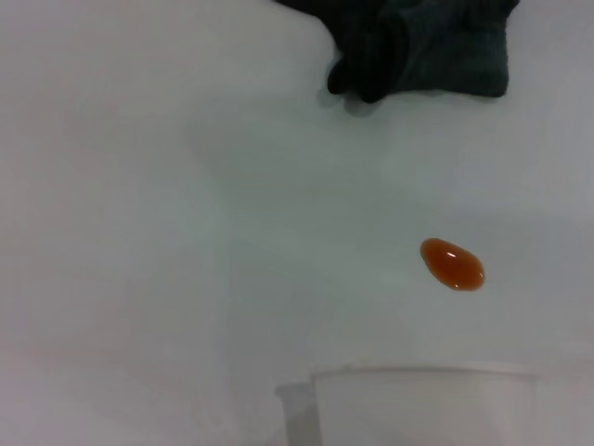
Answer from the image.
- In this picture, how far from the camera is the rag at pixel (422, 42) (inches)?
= 11.3
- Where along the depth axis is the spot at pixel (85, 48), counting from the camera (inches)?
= 12.4
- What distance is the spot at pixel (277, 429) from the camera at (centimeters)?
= 22.0
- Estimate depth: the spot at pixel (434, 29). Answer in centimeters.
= 29.2
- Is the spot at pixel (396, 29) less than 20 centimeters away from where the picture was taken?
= no
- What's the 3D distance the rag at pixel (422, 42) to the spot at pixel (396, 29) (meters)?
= 0.017
